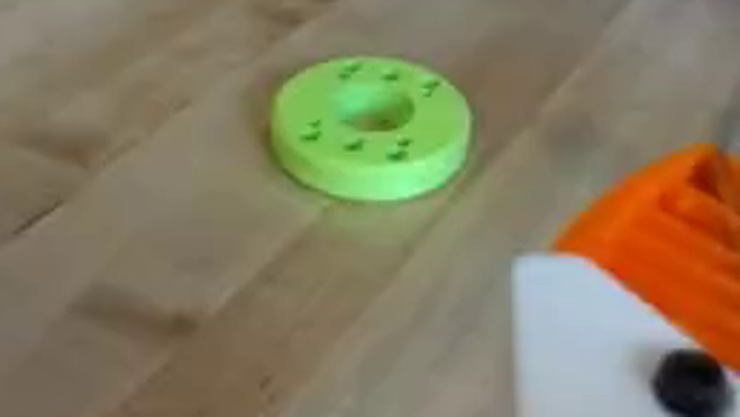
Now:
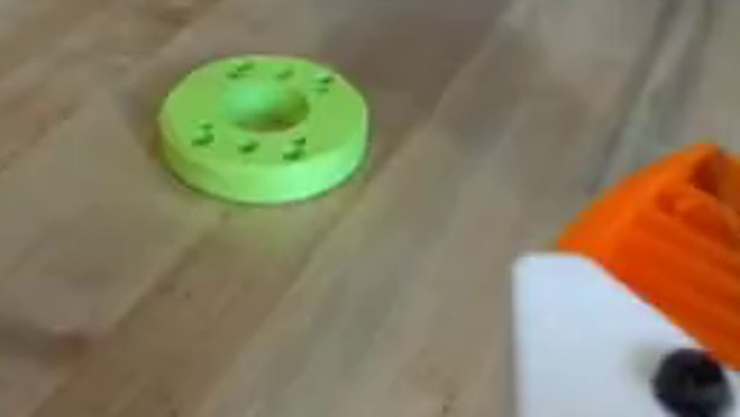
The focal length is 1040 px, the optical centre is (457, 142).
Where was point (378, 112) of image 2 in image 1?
[481, 118]
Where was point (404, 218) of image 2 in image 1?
[501, 223]
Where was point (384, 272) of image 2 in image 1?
[479, 275]
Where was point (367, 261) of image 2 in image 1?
[463, 263]
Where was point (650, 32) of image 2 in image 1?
out of view
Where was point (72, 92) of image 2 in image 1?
[189, 85]
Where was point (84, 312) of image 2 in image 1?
[192, 295]
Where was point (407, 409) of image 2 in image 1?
[496, 410]
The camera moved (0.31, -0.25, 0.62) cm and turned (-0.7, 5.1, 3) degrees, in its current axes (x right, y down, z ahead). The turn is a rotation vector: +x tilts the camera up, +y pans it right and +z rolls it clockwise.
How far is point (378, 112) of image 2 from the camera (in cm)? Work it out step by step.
Same point in image 1: (481, 118)
Lens distortion: small
Corrected for the turn = (481, 118) rotated by (0.7, -5.1, -3) degrees = (387, 106)
Parallax in x = 387 - 378 = 9 px, too small to triangulate
Depth by eye ≈ 49.1 cm
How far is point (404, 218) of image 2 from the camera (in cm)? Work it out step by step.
Same point in image 1: (501, 223)
Lens distortion: small
Corrected for the turn = (501, 223) rotated by (0.7, -5.1, -3) degrees = (412, 210)
Parallax in x = 412 - 404 = 8 px, too small to triangulate
Depth by eye ≈ 43.2 cm
